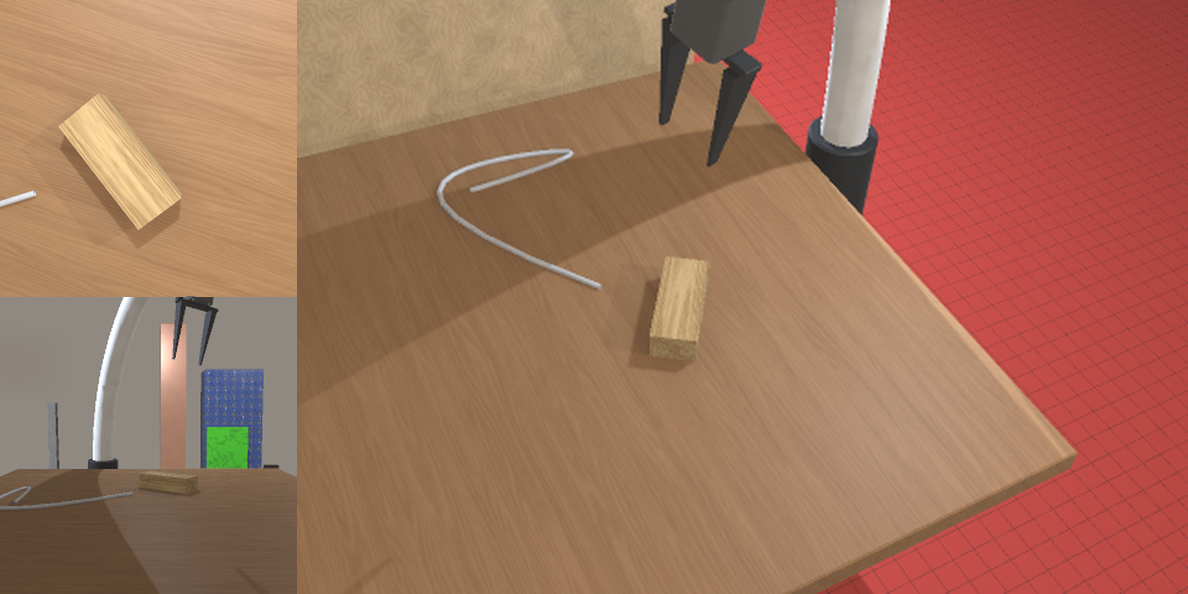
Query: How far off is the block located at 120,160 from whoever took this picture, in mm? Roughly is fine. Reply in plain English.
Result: Its depth is about 372 mm.
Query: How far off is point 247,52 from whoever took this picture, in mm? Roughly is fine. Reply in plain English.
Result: Its depth is about 389 mm.
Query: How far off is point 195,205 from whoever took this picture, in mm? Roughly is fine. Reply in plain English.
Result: Its depth is about 399 mm.
